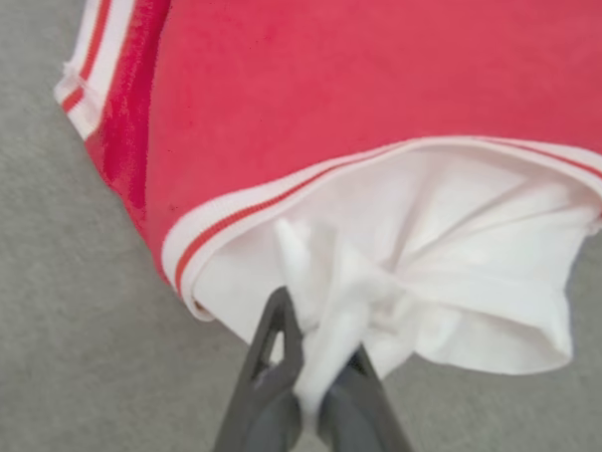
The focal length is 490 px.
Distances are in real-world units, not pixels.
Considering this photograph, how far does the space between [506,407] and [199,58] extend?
0.171 m

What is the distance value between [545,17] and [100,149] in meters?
0.189

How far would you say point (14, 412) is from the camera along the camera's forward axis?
0.159m

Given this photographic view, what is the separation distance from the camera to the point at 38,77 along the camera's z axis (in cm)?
19.1

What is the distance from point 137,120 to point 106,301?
2.52 inches

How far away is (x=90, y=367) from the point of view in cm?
16.4

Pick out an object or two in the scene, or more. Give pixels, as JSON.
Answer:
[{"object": "bunched white sleeve", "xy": [410, 271]}]

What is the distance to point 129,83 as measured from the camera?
0.175m

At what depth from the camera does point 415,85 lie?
0.186 m

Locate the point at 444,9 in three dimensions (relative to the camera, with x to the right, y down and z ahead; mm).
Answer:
(60, -90, 199)

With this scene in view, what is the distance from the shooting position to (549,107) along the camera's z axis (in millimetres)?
190

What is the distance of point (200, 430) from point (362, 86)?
13.5 cm

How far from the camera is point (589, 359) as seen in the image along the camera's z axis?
18.1 cm

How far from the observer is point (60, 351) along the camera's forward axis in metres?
0.164

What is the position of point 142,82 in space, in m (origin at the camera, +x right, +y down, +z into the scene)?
(-0.057, -0.052, 0.176)
